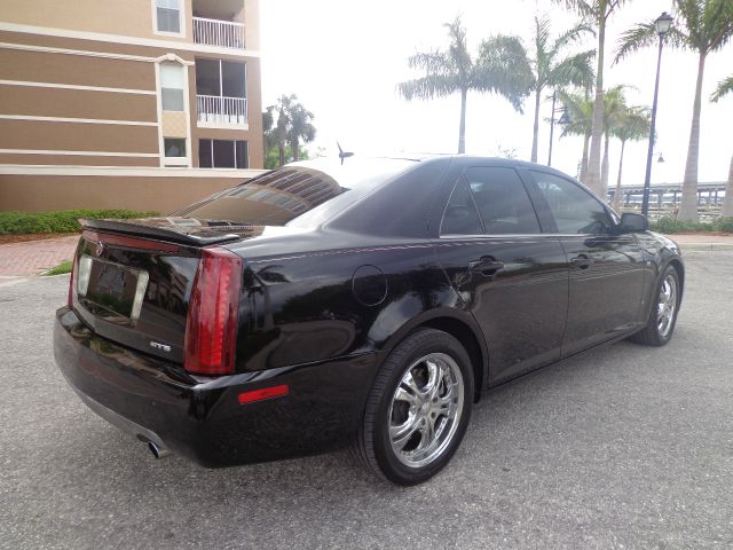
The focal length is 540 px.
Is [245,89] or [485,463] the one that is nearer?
[485,463]

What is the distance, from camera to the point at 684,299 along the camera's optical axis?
23.0 feet

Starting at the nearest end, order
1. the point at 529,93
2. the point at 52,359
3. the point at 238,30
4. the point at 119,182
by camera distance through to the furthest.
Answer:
1. the point at 52,359
2. the point at 119,182
3. the point at 238,30
4. the point at 529,93

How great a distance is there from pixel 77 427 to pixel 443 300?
225 cm

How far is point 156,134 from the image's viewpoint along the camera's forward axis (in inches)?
854

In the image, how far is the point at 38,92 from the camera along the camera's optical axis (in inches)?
782

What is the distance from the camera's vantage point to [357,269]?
7.44 ft

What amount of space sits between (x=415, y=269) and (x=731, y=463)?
193cm

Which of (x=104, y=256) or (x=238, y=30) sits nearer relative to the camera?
(x=104, y=256)

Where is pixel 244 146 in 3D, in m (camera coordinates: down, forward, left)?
(-5.70, 23.81, 5.39)

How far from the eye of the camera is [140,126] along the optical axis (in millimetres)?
21344

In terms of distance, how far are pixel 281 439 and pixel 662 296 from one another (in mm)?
3989

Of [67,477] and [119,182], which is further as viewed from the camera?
[119,182]

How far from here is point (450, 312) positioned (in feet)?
8.41

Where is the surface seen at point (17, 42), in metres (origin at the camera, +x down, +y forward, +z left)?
(-8.33, 19.34, 12.52)

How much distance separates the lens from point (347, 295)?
221 centimetres

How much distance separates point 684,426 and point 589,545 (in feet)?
4.81

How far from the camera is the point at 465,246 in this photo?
9.03 feet

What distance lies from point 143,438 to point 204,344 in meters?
0.53

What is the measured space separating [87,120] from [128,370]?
21.8 m

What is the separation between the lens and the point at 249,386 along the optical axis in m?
1.97

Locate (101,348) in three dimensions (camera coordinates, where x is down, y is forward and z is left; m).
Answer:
(0.32, 2.32, 1.14)

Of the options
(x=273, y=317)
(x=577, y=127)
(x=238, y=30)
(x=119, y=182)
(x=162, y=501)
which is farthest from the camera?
(x=577, y=127)
